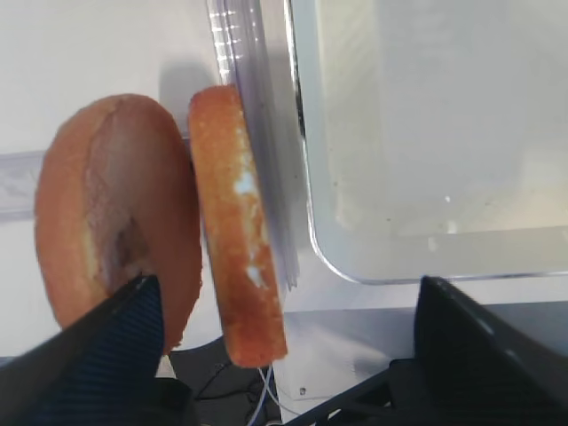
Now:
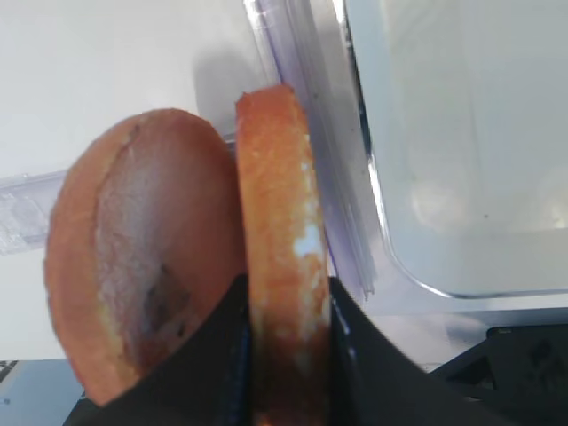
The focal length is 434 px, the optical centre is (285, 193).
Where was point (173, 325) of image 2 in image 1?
[135, 267]
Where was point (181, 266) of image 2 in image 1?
[144, 222]
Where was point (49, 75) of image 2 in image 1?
[21, 64]
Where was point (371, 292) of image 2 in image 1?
[294, 285]
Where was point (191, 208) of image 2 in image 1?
[154, 179]
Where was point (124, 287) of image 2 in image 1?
[103, 222]
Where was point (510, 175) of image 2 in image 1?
[408, 187]
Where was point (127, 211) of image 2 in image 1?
[109, 163]
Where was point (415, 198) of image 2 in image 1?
[336, 202]
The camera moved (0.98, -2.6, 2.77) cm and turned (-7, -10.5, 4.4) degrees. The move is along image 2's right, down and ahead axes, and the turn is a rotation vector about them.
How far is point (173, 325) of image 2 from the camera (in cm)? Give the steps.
Match in image 1: (135, 267)
Lens distortion: small
Without the rotation = (135, 267) rotated by (7, 10.5, -4.4) degrees = (225, 219)
Shift in y = 219 − 325 = -106 px
Pixels from centre = 219 − 193 = 26 px
Depth = (focal length × move down − pixels from centre × move ahead) / shift = (434 × (-2.6) − 26 × 2.77) / (-106) = (-1128.4 − 72.02) / (-106) = -1200.42 / (-106) = 11.3 cm
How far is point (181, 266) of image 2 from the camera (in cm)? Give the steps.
Match in image 1: (144, 222)
Lens distortion: small
Without the rotation = (144, 222) rotated by (7, 10.5, -4.4) degrees = (229, 176)
Shift in y = 176 − 266 = -90 px
Pixels from centre = 176 − 193 = -17 px
Depth = (focal length × move down − pixels from centre × move ahead) / shift = (434 × (-2.6) − (-17) × 2.77) / (-90) = (-1128.4 − (-47.09)) / (-90) = -1081.31 / (-90) = 12.0 cm
